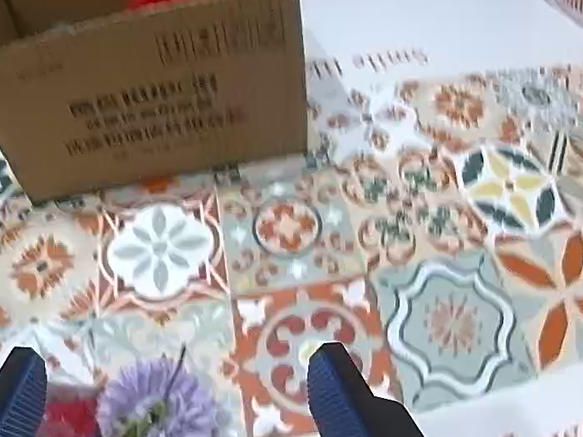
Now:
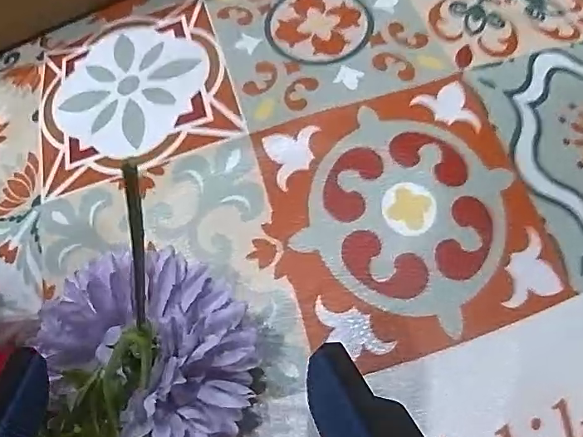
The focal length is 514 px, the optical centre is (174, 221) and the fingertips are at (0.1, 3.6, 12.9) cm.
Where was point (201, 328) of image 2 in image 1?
[189, 403]
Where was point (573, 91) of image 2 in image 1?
[441, 290]
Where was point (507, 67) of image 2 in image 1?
[400, 271]
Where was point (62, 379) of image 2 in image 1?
[115, 420]
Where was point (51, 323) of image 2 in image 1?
[112, 391]
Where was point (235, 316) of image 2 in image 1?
[207, 400]
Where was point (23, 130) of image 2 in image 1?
[86, 263]
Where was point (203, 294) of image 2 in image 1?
[193, 386]
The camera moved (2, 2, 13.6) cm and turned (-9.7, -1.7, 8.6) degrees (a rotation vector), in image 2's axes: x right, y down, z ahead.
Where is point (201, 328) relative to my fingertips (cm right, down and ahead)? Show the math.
Match in image 1: (189, 403)
Lens distortion: too large to triangulate
Depth by eye ~ 13.4 cm
Right of the camera = (x - centre x) * depth / focal length = (201 - 174) * 13.4 / 514 = 0.7 cm
Down from the camera = (y - centre y) * depth / focal length = (328 - 221) * 13.4 / 514 = 2.8 cm
From the fingertips = (right, down, depth) - fingertips = (0.7, 2.8, 13.4) - (0.1, 3.6, 12.9) = (0.6, -0.8, 0.5) cm
Is that point where the fingertips would close? maybe
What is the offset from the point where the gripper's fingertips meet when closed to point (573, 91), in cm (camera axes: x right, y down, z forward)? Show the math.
Match in image 1: (441, 290)
Lens distortion: too large to triangulate
Depth by eye ~ 15.6 cm
Right of the camera ~ 16.1 cm
Down from the camera ~ -5.2 cm
From the fingertips = (right, down, depth) - fingertips = (16.1, -5.2, 15.6) - (0.1, 3.6, 12.9) = (16.0, -8.8, 2.7) cm
Is that point where the fingertips would close? no
